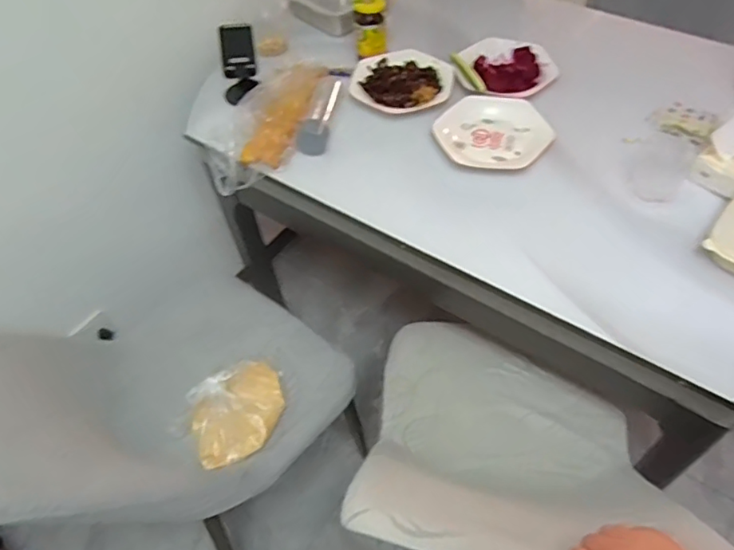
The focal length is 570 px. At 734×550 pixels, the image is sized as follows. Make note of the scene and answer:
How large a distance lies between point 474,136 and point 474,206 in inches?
6.87

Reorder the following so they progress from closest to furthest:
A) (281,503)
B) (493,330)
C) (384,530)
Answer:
(384,530), (493,330), (281,503)

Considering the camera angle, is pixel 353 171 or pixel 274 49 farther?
pixel 274 49

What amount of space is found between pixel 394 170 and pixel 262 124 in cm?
24.4

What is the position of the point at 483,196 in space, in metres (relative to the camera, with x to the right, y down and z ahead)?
(0.191, -0.129, 0.919)

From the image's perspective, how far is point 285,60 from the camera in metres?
1.15

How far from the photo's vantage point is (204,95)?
116.5cm

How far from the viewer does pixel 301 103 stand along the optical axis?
3.441 feet

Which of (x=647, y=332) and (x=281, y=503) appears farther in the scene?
(x=281, y=503)

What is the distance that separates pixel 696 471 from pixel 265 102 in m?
1.26

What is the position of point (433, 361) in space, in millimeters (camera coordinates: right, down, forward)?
(128, 166, 1078)

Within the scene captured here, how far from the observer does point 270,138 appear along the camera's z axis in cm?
100.0

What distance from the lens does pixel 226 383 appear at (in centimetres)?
99.8

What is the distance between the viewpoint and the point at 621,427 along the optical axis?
946 mm

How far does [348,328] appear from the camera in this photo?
1676 millimetres

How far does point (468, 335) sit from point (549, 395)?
0.19 meters

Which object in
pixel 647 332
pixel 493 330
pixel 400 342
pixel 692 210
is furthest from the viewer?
pixel 400 342

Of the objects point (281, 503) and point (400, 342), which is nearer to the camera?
point (400, 342)

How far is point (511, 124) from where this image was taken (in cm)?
99.9

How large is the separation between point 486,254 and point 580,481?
0.39m

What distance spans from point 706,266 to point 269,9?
0.94 metres

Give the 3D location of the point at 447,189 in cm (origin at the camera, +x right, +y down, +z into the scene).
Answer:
(13.4, -14.3, 93.9)

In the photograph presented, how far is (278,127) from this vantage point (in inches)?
40.52
